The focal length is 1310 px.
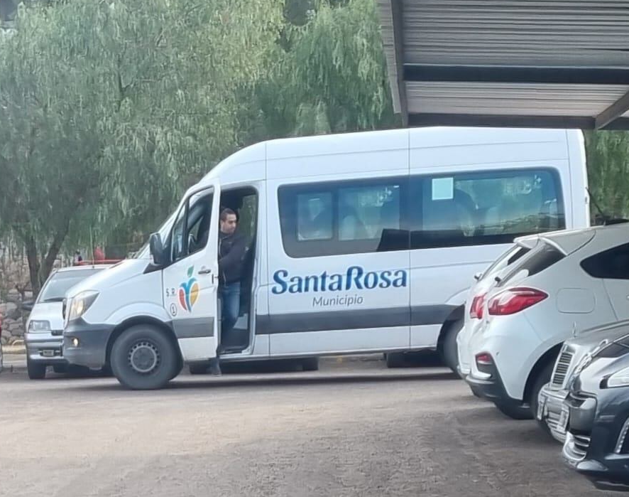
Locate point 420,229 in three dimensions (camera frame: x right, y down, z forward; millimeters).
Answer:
(1340, -242, 16438)

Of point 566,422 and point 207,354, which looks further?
point 207,354

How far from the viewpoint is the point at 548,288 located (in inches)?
393

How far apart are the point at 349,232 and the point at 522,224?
7.14 ft

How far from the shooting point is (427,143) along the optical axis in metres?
16.7

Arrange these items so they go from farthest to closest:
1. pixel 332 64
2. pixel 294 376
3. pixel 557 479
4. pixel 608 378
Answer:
pixel 332 64
pixel 294 376
pixel 557 479
pixel 608 378

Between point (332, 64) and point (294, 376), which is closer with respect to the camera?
point (294, 376)

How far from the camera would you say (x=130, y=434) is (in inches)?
449

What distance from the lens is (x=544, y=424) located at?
864 cm

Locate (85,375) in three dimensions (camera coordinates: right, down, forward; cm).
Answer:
(-366, 204, 2116)

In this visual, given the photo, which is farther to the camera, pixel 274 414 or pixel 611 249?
pixel 274 414

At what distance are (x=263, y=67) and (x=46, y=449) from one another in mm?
17496

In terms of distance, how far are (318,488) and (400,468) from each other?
0.84 m

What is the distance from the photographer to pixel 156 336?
54.5 ft

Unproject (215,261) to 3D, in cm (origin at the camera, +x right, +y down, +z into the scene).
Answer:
(-123, 16, 1630)

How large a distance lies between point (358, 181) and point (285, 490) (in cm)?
856

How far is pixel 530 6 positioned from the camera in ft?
31.3

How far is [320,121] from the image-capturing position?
25.9 meters

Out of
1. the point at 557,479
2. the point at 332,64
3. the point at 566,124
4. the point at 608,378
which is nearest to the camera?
the point at 608,378

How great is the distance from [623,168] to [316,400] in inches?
547

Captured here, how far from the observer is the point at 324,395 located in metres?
14.7

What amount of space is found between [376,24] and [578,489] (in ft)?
63.8

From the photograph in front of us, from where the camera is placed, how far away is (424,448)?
9.92 meters
